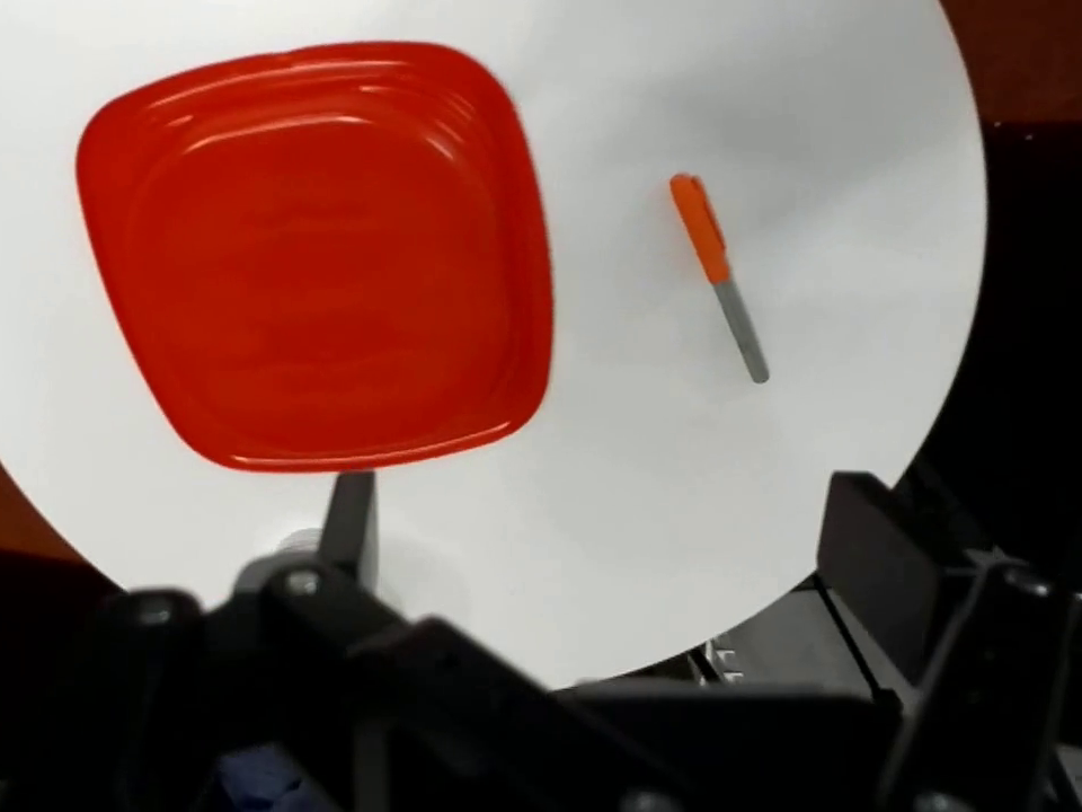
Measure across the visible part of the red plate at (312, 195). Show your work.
True size ~ 24.9 cm
Edge pixels: (110, 298), (542, 221)
Apparent size = sqrt((542 - 110)**2 + (298 - 221)**2) = 439 px
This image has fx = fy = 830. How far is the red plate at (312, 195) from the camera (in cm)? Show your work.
Depth = focal length * true size / apparent size = 830 * 24.9 / 439 = 47.1 cm
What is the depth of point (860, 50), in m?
0.404
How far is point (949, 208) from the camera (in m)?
0.444
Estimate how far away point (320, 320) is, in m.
0.478
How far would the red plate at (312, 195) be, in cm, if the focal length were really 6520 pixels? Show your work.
Depth = focal length * true size / apparent size = 6520 * 24.9 / 439 = 369.8 cm
